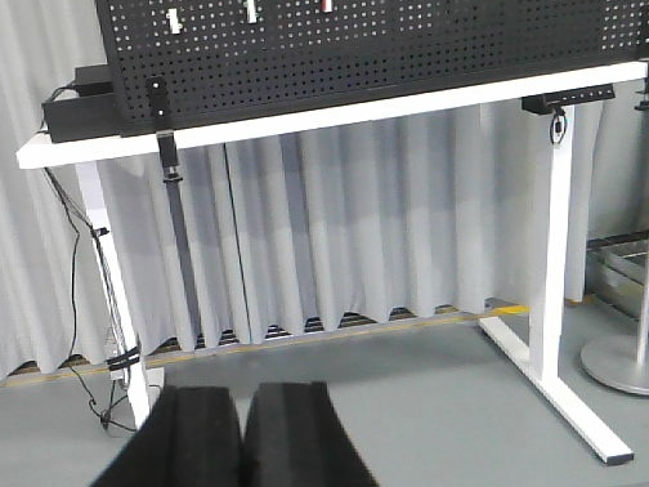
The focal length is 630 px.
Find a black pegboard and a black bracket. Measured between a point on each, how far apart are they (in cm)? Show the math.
Black pegboard: pixel (393, 39), depth: about 109.6 cm
Black bracket: pixel (156, 84), depth: about 107.6 cm
Offset in the image plane: about 41.3 cm
Depth offset = 109.6 - 107.6 = 2.0 cm
Distance = sqrt(offset in the image plane^2 + depth offset^2) = sqrt(41.3^2 + 2.0^2) = 41.3 cm
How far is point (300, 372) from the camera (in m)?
1.865
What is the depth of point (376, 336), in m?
2.004
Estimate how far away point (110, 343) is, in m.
1.480
